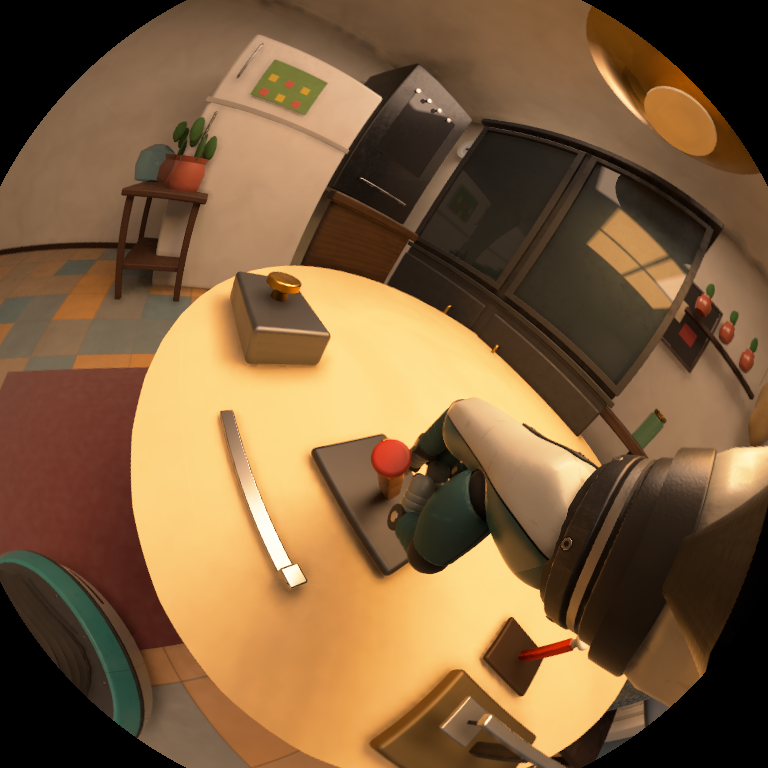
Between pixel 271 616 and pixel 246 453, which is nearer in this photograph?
pixel 271 616

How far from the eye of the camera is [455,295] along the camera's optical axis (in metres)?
1.40

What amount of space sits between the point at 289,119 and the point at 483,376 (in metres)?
2.08

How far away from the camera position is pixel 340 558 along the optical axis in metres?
0.19

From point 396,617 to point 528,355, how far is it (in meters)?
1.24

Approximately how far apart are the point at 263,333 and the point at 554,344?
1.21 metres

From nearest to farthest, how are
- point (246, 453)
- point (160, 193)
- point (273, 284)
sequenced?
point (246, 453) < point (273, 284) < point (160, 193)

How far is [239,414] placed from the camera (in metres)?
0.25

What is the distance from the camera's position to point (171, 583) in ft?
0.33

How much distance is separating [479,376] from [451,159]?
3227 mm

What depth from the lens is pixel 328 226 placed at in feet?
2.62

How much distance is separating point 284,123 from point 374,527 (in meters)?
2.21

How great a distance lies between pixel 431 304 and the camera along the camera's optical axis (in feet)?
5.00

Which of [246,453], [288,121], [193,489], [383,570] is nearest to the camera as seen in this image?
[193,489]

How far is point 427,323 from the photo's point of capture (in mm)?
953

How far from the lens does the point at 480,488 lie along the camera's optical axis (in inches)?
3.35

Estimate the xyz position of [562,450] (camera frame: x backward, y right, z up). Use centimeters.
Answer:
(-7.2, 6.0, -2.2)

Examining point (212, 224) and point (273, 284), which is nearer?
point (273, 284)

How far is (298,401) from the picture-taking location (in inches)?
12.52

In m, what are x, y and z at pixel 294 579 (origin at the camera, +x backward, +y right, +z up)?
(-0.142, -0.064, -0.140)

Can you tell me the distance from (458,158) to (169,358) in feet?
11.80

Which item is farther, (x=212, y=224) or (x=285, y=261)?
(x=285, y=261)

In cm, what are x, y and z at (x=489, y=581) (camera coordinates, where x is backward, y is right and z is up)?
(-23.0, 12.6, -23.5)
